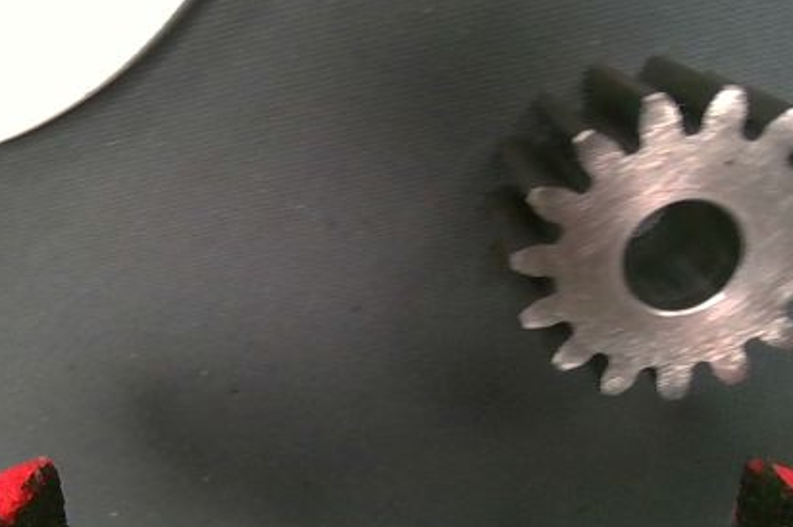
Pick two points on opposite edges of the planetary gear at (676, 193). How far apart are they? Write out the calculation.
True span ≈ 4.3 cm
Endpoints: (656, 58), (703, 362)
Span in the image = √((703 − 656)² + (362 − 58)²) = 308 px
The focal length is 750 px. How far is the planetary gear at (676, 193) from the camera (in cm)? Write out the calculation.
Depth = focal length × true span / span in the image = 750 × 4.3 / 308 = 10.5 cm
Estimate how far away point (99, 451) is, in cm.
13.8
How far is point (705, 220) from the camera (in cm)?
9.8
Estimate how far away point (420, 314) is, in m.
0.124
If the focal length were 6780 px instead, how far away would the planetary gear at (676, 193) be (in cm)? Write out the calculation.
Depth = focal length × true span / span in the image = 6780 × 4.3 / 308 = 94.7 cm
